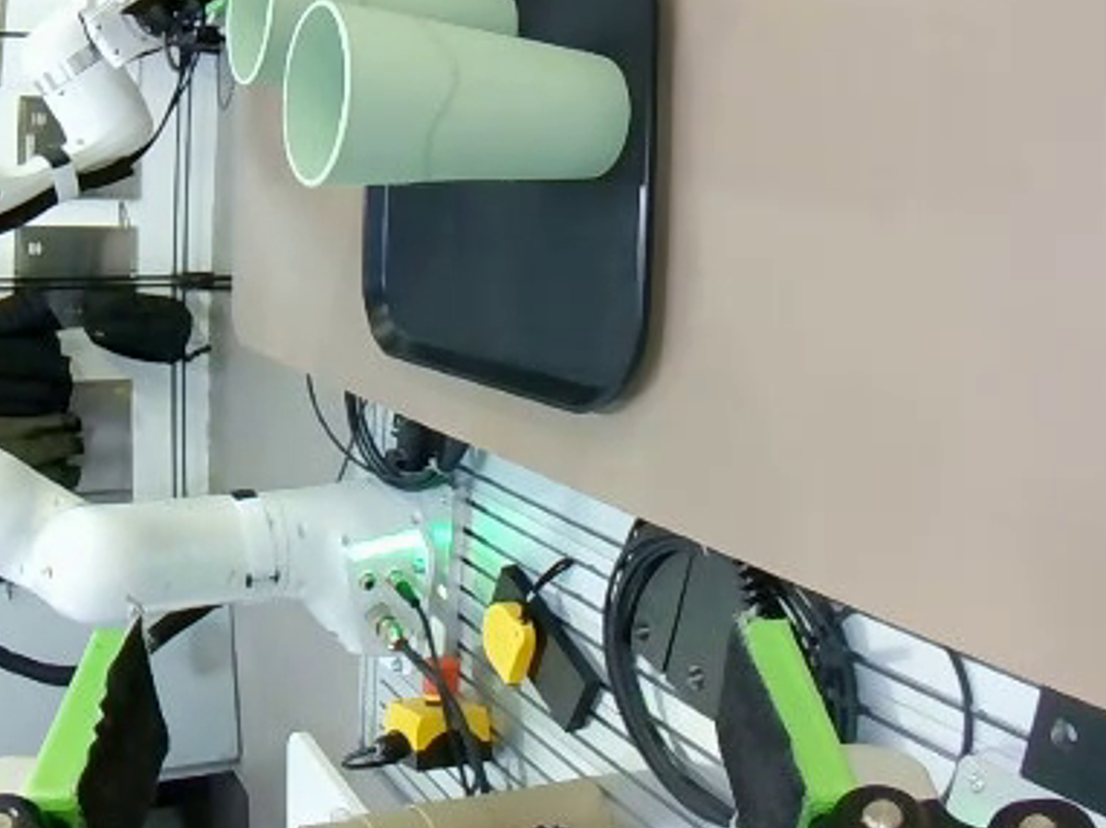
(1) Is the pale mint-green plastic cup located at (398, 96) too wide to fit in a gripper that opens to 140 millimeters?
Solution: No.
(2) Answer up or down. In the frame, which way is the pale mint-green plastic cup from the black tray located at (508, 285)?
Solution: Up.
